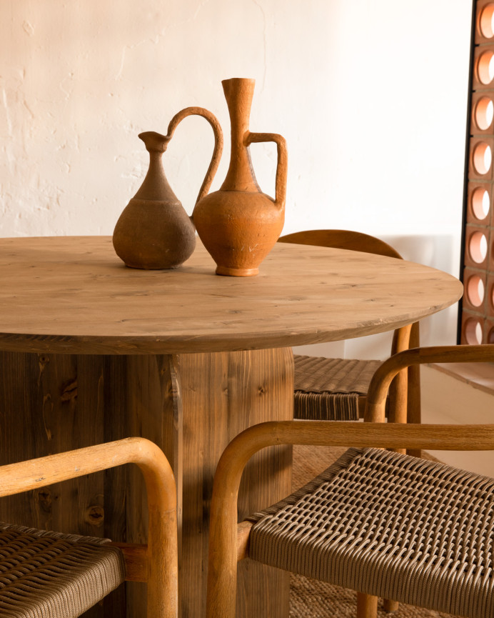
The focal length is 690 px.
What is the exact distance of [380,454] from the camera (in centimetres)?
130

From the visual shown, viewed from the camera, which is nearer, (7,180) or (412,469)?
(412,469)

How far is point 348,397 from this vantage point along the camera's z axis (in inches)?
66.0

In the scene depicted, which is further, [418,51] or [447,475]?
[418,51]

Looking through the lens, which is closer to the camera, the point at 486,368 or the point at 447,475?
the point at 447,475

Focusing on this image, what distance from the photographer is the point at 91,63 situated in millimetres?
2771

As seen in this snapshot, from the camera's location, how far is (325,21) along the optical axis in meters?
3.00

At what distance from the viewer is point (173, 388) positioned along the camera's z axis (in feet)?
3.66

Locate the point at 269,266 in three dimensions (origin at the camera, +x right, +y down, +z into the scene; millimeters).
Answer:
(51, -96, 1564)

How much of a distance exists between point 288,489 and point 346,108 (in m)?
2.09

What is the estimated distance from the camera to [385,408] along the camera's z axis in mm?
1630

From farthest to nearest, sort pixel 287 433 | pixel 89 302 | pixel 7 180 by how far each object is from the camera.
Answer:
pixel 7 180, pixel 89 302, pixel 287 433

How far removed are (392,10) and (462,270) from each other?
122cm

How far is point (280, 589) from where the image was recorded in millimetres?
1497

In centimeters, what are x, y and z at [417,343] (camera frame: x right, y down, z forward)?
(48, 10, 196)

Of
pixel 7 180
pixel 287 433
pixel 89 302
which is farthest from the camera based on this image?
pixel 7 180

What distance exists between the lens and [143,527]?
51.4 inches

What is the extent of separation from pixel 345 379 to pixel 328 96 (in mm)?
1677

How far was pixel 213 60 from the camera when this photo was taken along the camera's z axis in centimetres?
290

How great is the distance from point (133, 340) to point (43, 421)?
556mm

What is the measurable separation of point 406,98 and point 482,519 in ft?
8.11

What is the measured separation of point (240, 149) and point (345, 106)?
1.92 metres

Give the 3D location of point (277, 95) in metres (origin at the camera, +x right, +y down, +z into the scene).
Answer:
(0.13, -0.92, 3.00)
